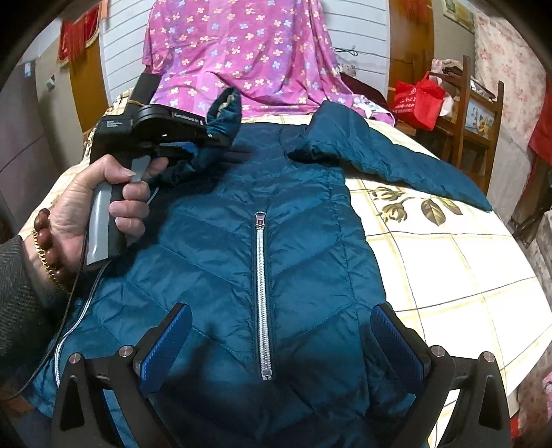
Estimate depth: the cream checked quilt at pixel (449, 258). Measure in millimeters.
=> The depth is 198 mm.
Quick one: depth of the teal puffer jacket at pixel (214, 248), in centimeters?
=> The teal puffer jacket at pixel (214, 248) sits about 19 cm away.
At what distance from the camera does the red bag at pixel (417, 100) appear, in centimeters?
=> It's about 72 cm away.
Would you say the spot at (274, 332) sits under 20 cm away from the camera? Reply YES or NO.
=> YES
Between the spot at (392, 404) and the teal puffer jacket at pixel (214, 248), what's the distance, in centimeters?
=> Estimated: 19 cm.
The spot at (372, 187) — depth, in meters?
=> Maybe 0.30 m.
